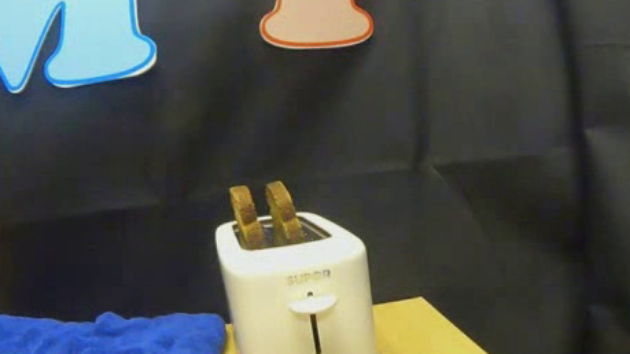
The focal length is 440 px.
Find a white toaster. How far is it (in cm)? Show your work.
Position in the image: (295, 281)
Edges: (230, 318), (370, 297)
Size in pixels = √((370 − 230)² + (318 − 297)²) = 142 px
Actual size ≈ 11.7 cm
Distance = focal length × actual size ÷ size in pixels = 440 × 11.7 ÷ 142 = 36.3 cm
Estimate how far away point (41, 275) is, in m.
0.467
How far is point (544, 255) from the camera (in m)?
0.535
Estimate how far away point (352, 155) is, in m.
0.579
